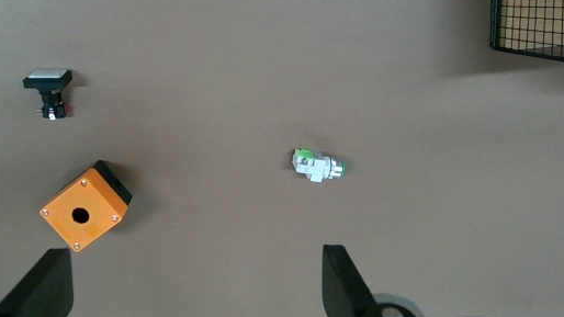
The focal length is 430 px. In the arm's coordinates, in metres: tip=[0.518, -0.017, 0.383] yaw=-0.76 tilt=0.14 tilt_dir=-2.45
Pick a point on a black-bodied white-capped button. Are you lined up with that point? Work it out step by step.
Black-bodied white-capped button: pixel (48, 91)
Spot straight below the gripper: (222, 77)
Offset right in the image ≈ -0.214 m
Offset up in the image ≈ -0.009 m
Image right, in the arm's axes = (cos(yaw), sin(yaw)) = (cos(-0.76), sin(-0.76)) = (0.725, -0.689)
Image up, in the arm's axes = (-sin(yaw), cos(yaw)) = (0.689, 0.725)
Move = offset right · image right + offset up · image up = -0.214 · (0.725, -0.689) + (-0.009) · (0.689, 0.725) = (-0.161, 0.141) m
New position = tip + move = (0.518, -0.017) + (-0.161, 0.141) = (0.357, 0.124) m
Length of the move = √((-0.161)² + 0.141²) = 0.214 m
Lined up (within 0.02 m)? 0.214 ≥ 0.02, so no
